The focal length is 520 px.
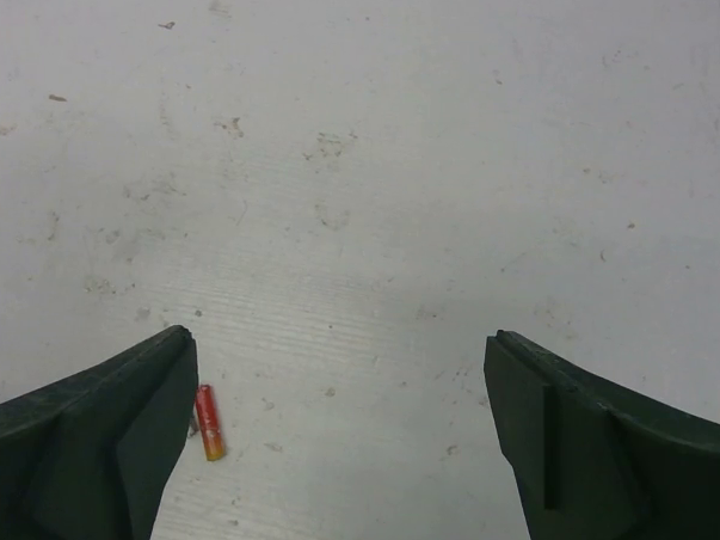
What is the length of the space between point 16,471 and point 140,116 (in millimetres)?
328

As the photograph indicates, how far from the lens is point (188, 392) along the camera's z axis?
142mm

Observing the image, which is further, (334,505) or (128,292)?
(128,292)

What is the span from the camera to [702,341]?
0.320m

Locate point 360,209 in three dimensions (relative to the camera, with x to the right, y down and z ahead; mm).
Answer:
(0, -39, 336)

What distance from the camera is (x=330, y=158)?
345mm

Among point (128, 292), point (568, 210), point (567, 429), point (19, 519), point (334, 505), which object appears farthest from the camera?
point (568, 210)

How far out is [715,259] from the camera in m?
0.333

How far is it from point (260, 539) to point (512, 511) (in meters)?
0.142

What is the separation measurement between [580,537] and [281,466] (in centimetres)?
23.1

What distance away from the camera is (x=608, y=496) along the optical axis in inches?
3.22

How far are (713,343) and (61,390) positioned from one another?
35.4 cm

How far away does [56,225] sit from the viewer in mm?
329

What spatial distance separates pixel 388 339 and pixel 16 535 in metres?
0.256

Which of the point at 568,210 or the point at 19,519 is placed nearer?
the point at 19,519

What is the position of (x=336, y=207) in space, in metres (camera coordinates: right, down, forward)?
(-0.016, -0.040, 0.336)

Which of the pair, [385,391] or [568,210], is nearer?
[385,391]

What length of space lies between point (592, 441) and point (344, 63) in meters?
0.330

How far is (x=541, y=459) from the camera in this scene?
4.27 inches

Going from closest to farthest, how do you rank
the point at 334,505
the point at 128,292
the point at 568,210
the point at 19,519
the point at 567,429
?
the point at 19,519
the point at 567,429
the point at 334,505
the point at 128,292
the point at 568,210

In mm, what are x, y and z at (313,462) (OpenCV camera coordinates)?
(-27, 111, 296)

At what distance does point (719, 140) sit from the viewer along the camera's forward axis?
355mm

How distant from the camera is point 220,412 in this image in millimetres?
302
